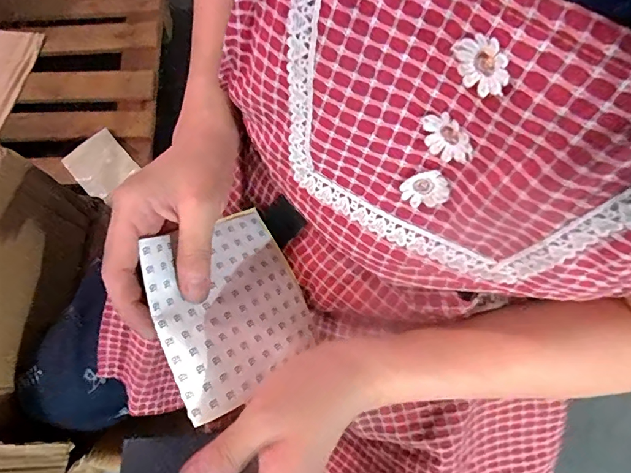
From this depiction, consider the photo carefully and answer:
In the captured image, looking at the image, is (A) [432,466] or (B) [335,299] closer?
(B) [335,299]

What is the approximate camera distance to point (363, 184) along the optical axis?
259 mm

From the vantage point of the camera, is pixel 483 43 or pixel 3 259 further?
pixel 3 259

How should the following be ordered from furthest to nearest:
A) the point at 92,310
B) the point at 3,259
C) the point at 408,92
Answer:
the point at 92,310
the point at 3,259
the point at 408,92

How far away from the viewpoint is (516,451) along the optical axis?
15.69 inches

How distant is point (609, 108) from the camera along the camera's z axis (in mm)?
173

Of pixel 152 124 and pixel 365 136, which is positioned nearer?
pixel 365 136

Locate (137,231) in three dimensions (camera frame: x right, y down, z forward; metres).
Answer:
(-0.111, -0.003, 0.265)

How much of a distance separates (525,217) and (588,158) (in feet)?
0.142

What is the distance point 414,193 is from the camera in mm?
257

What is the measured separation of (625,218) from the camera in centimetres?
19.8

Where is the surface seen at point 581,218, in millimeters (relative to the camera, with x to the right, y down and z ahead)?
(118, -8, 209)

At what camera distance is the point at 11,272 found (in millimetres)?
502

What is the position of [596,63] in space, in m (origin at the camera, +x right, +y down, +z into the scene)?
(0.101, -0.063, 0.169)

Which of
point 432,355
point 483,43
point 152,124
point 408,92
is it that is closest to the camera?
point 483,43

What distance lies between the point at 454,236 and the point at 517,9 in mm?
125

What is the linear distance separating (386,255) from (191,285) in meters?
0.128

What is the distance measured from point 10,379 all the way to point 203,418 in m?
0.350

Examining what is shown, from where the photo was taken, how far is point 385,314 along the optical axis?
0.324 metres

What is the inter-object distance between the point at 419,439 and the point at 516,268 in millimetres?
190

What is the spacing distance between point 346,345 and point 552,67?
187mm

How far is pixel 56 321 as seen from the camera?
556 millimetres

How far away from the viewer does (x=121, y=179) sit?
3.205ft
